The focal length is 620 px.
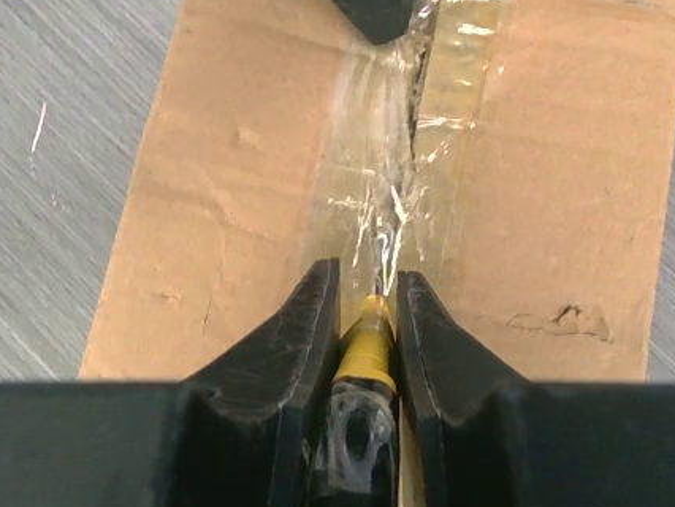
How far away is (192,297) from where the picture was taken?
7.33 inches

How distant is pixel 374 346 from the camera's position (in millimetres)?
111

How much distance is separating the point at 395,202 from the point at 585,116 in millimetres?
64

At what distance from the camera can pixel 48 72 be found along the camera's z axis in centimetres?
30.0

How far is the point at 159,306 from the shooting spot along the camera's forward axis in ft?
0.610

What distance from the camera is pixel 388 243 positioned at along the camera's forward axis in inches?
7.28

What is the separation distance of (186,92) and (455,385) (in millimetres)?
144

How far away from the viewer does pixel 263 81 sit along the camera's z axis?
0.190 metres

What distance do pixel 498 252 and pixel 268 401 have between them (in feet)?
0.405

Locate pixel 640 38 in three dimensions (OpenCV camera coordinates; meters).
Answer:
(0.095, -0.067, 0.183)

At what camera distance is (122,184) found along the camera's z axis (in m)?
0.294

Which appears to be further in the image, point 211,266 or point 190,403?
point 211,266

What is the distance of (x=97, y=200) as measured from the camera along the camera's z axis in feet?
0.964

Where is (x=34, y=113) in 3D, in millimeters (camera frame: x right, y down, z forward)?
(-143, -67, 299)

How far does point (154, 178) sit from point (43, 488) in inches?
6.50

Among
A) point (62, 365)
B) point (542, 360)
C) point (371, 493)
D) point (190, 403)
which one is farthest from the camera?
point (62, 365)

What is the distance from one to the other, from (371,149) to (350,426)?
11.6cm

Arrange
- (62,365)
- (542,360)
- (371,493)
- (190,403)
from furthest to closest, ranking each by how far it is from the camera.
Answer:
(62,365) → (542,360) → (371,493) → (190,403)

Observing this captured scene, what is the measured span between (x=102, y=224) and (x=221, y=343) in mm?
137

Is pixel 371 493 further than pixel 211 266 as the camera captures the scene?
No

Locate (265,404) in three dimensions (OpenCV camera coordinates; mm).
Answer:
(-8, 17, 72)

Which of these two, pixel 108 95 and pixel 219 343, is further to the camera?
pixel 108 95

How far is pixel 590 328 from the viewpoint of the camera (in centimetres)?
17.9
